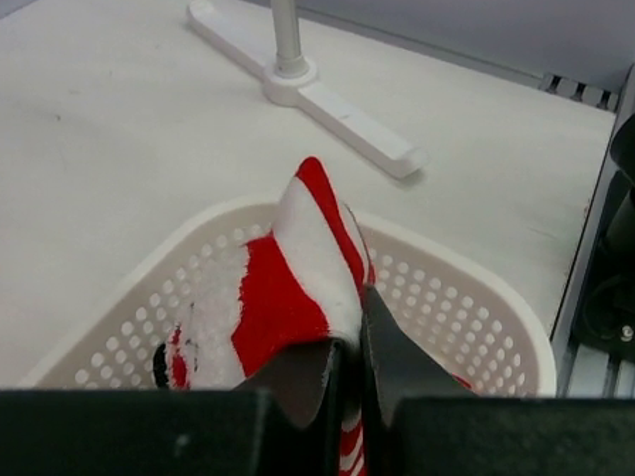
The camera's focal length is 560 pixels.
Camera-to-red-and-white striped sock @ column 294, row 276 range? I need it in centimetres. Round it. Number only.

11

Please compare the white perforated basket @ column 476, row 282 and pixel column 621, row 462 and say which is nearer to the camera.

pixel column 621, row 462

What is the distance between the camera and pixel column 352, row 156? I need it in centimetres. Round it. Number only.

53

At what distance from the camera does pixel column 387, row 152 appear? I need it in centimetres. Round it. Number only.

50

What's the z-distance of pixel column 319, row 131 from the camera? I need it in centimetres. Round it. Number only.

55

